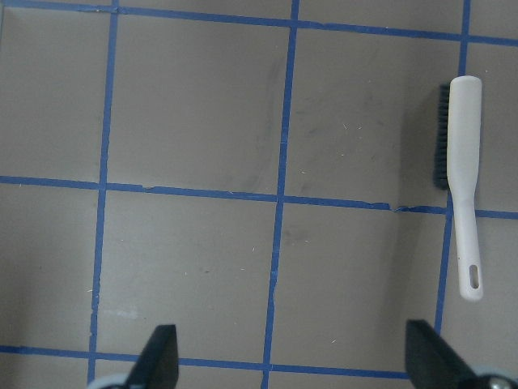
[request] Camera view: the brush left or right of the gripper?
[reply] right
[request] What's the approach distance from the fingertips to the brush (centimeters)? Just the number.
[reply] 31.4
[request] Is moving up or moving down in the wrist cam view what aims the gripper at the brush?
[reply] up
